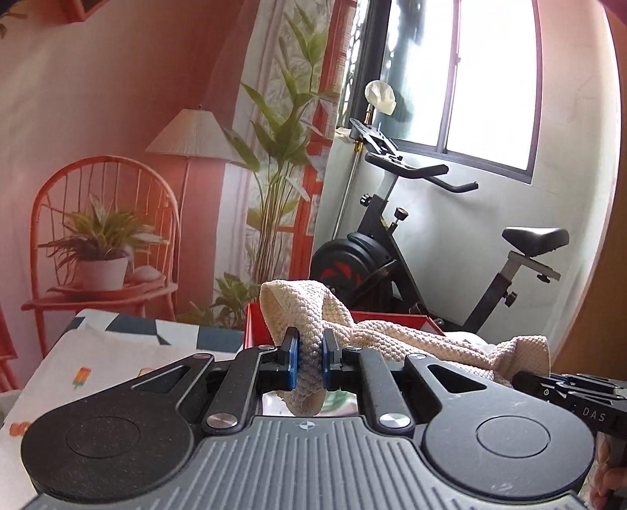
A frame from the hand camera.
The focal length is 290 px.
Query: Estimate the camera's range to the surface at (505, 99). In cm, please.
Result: Looks like 101.8 centimeters.
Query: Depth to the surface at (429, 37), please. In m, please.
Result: Depth: 1.247 meters.
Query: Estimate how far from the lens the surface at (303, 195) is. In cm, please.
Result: Its depth is about 97.2 centimeters.
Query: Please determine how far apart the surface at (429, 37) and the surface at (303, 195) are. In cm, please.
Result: Estimated: 138.0 centimeters.
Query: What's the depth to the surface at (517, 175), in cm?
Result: Approximately 100.9 centimeters.
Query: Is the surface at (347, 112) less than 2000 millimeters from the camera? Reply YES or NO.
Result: YES
